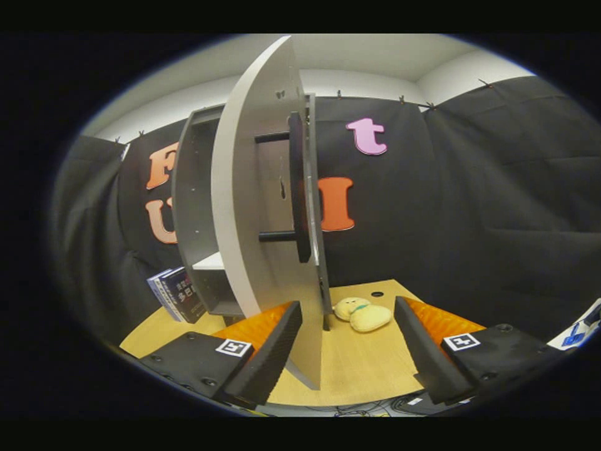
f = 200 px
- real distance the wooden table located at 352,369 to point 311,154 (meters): 0.57
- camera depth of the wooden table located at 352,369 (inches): 14
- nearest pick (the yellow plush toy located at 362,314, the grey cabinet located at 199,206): yellow plush toy
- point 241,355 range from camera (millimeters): 70
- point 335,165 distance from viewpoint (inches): 36
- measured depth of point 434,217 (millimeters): 864
